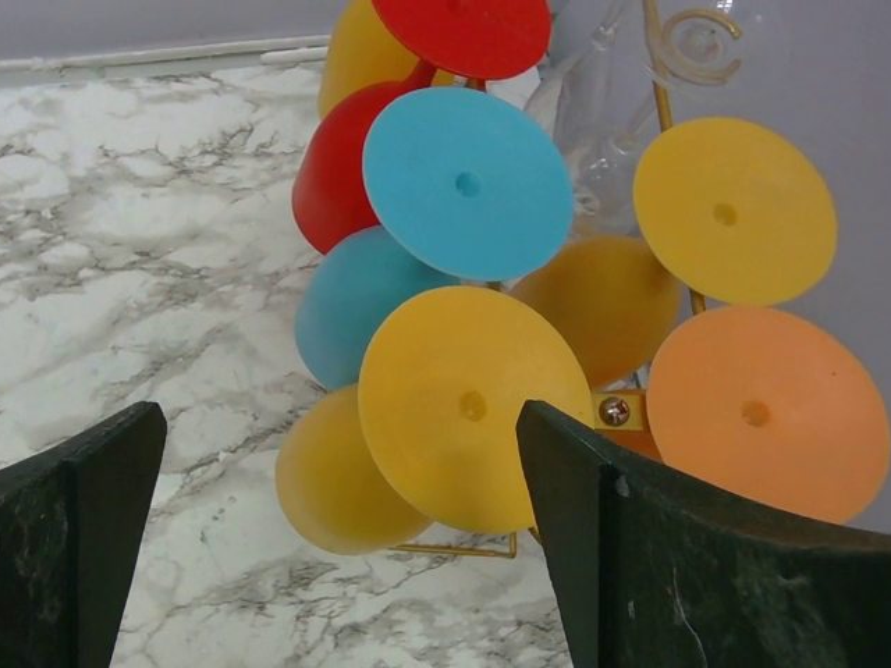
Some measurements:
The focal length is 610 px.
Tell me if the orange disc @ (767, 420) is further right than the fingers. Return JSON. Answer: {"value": true}
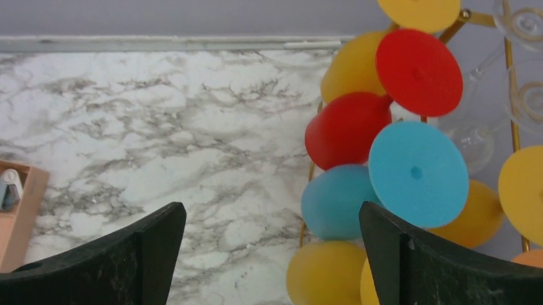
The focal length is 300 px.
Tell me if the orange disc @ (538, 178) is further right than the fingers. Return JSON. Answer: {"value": true}
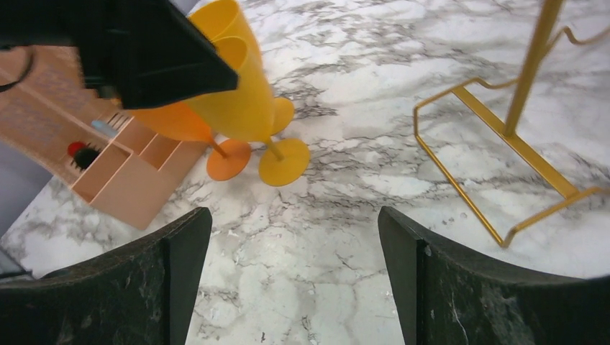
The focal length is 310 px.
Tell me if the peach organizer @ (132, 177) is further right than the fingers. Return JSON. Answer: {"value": false}
